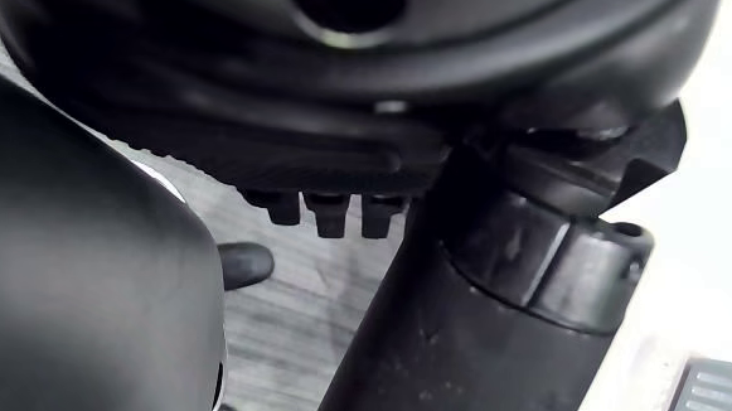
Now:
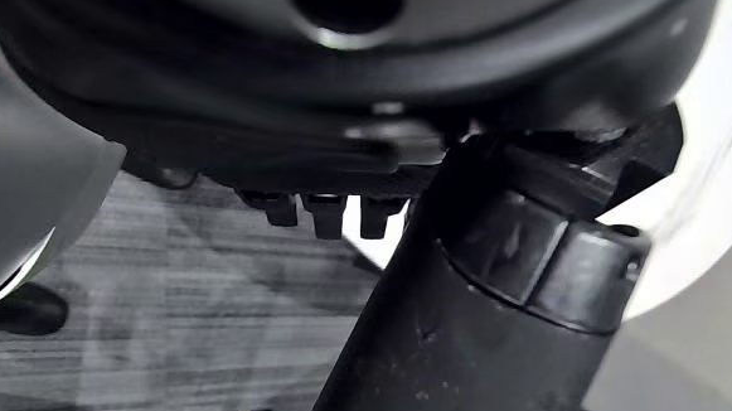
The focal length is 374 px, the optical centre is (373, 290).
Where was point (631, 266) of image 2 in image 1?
on the gripper
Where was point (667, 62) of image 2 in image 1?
on the gripper
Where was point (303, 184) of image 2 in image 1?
on the gripper
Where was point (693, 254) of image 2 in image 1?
out of view
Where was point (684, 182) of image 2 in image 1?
out of view
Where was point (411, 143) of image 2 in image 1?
on the gripper
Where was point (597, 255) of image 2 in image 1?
moved
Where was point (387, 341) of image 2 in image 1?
on the gripper
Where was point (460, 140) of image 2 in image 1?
on the gripper
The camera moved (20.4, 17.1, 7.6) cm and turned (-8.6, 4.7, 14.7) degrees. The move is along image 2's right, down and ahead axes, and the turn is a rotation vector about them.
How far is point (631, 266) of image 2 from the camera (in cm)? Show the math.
In image 1: it moves with the camera, so can't triangulate
Estimated depth ≈ 5.3 cm
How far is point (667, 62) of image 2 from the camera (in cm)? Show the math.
In image 1: it moves with the camera, so can't triangulate
Estimated depth ≈ 4.2 cm
